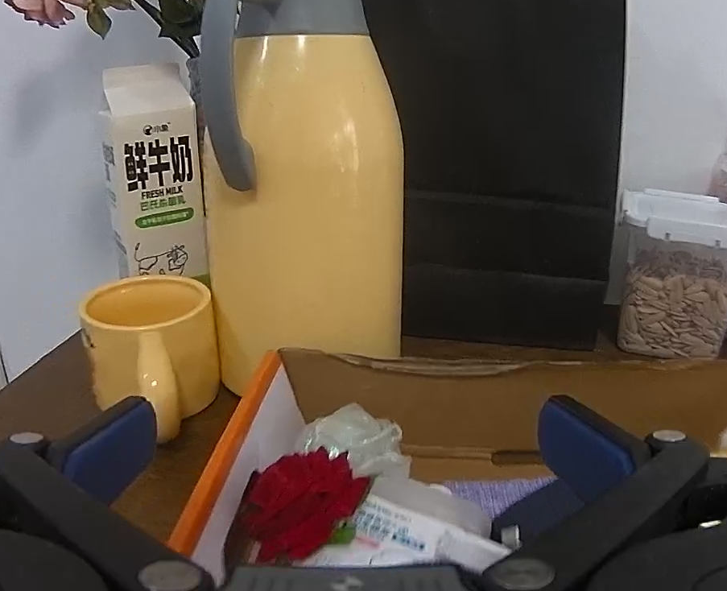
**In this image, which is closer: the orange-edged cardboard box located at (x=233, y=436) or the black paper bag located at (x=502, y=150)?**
The orange-edged cardboard box.

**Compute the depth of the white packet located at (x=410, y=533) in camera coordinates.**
Approx. 243 millimeters.

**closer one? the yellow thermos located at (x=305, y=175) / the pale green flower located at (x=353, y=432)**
The pale green flower.

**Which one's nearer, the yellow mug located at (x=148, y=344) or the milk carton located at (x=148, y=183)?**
The yellow mug.

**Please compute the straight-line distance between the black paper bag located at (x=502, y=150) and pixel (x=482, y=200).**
Approx. 44 millimeters.

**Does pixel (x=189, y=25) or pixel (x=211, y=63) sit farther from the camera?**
Pixel (x=189, y=25).

